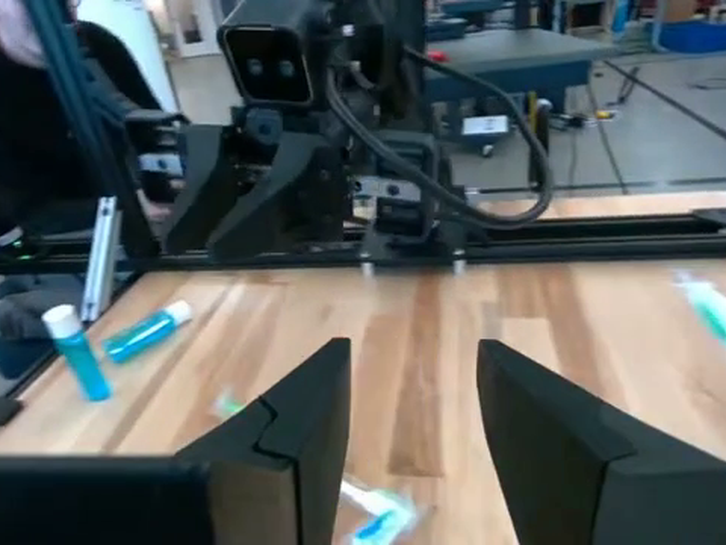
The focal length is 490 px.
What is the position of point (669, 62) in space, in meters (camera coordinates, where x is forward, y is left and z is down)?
(4.844, -3.072, -2.099)

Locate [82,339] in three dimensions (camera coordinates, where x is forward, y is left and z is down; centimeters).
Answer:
(42.3, 24.2, 5.8)

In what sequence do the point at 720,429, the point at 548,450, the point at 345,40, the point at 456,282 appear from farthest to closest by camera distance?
the point at 456,282 > the point at 720,429 > the point at 345,40 > the point at 548,450

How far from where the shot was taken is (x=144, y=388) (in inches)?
17.86

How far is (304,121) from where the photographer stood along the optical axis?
270 mm

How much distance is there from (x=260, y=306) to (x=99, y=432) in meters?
0.201

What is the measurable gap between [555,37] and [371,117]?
955 mm

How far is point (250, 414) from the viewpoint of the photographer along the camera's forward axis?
2.73 inches

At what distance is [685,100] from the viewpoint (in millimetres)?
3871

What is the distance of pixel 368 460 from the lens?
0.354 metres

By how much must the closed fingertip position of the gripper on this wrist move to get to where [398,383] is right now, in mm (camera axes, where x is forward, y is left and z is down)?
(308, -19, 76)

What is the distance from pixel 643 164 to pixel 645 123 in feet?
2.731

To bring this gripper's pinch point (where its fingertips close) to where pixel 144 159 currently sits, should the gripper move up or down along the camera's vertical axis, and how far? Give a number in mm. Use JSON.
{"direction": "up", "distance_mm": 88}

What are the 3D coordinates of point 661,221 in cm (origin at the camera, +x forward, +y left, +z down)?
(56.0, -34.5, -5.8)

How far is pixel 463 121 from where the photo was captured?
3.597 meters

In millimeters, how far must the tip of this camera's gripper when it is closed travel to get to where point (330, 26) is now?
204

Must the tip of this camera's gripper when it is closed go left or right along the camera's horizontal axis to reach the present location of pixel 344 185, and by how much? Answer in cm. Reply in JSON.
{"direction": "left", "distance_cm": 2.1}

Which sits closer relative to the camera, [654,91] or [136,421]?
[136,421]

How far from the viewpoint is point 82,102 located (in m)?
0.546

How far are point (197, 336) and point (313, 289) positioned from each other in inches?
5.36

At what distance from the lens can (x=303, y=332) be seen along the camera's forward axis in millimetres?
498

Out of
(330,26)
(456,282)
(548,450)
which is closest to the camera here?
(548,450)

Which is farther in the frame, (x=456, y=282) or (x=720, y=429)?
(x=456, y=282)

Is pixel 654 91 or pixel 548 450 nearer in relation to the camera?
pixel 548 450

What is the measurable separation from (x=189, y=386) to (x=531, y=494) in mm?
418

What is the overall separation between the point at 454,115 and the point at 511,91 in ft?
8.981

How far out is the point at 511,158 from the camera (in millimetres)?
3211
